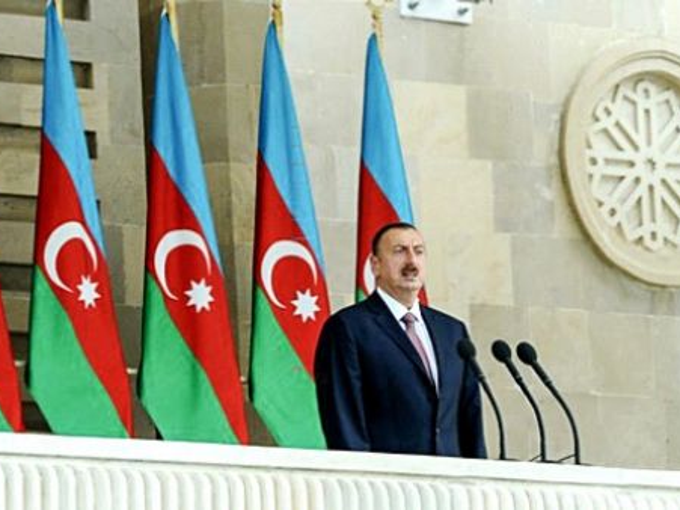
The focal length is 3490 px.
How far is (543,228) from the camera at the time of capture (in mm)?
14134

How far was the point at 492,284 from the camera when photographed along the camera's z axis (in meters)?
14.0

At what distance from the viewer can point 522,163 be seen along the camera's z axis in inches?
557

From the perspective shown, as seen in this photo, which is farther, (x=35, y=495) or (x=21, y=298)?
(x=21, y=298)

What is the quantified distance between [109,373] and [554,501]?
2.50m

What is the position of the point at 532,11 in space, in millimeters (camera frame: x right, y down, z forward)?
(792, -999, 14322)

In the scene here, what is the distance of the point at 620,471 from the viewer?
35.1ft

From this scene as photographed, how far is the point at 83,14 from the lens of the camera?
13.5 meters

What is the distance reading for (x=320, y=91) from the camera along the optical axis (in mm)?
13680

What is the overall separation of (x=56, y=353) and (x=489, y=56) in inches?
102

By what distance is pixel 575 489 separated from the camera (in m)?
10.6

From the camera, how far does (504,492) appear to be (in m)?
10.4

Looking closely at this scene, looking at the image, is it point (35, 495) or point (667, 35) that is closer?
point (35, 495)

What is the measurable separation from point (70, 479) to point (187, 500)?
377 mm

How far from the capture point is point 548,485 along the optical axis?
10556 millimetres

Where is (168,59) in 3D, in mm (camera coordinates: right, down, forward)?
(-642, -730, 13046)

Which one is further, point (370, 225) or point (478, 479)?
point (370, 225)

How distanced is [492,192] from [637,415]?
3.58ft

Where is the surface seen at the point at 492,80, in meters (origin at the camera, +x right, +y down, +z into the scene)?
(0.62, -0.71, 14.14)

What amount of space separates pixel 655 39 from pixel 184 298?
9.03 feet

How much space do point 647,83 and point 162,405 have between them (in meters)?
2.96
